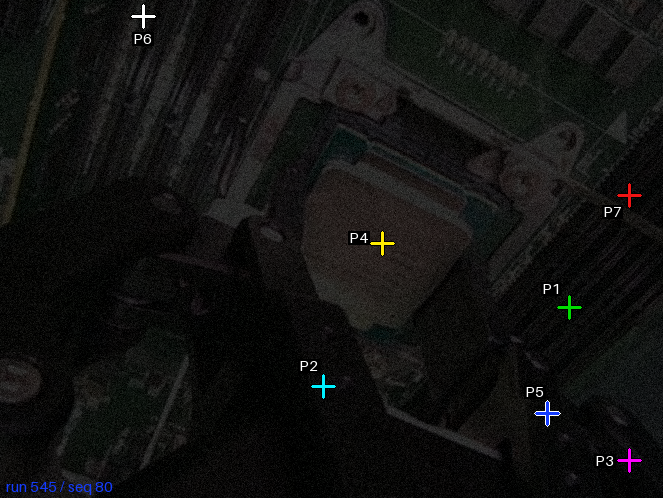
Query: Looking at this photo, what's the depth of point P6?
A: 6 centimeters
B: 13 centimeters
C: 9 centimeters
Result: B
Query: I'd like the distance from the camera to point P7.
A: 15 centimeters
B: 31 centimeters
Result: A
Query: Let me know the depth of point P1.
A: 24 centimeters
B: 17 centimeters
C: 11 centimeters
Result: B
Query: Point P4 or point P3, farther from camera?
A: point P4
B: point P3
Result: A
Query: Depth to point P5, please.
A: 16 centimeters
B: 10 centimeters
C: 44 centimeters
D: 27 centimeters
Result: B
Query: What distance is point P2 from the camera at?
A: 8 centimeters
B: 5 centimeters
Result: A
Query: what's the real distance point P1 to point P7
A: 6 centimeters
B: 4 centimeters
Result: B
